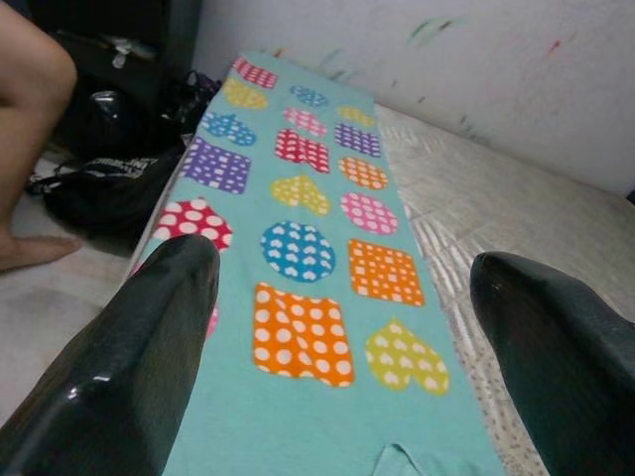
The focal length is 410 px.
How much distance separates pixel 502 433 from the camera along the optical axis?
53.3cm

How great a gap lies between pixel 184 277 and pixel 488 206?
1.121 m

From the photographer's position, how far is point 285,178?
2.614ft

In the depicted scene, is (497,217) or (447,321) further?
(497,217)

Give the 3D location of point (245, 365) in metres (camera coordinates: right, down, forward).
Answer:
(-0.087, 0.144, 0.461)

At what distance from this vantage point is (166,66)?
1.022m

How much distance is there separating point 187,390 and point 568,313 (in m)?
0.072

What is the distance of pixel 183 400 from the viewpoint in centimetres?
7.9

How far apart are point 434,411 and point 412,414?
0.035 metres

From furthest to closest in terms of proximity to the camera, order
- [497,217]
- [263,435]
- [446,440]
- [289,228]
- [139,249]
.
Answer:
[497,217] > [289,228] > [139,249] > [446,440] > [263,435]

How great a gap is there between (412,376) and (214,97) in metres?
0.725

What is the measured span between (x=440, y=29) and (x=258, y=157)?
858 millimetres

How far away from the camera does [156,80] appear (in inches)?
40.30

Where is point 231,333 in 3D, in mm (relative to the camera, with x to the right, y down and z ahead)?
(-108, 113, 485)

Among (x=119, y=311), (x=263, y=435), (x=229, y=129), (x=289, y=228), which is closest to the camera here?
(x=119, y=311)

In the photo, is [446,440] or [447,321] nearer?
[446,440]

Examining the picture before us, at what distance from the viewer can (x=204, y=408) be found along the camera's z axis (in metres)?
0.409

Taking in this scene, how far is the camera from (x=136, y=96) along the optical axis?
1.050 metres

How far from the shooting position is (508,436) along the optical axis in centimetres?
53.2

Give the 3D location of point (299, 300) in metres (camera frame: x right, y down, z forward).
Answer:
(-0.032, 0.087, 0.571)

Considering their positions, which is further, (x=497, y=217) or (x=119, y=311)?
(x=497, y=217)

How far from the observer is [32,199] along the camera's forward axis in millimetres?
1047

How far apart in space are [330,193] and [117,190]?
1.610 ft
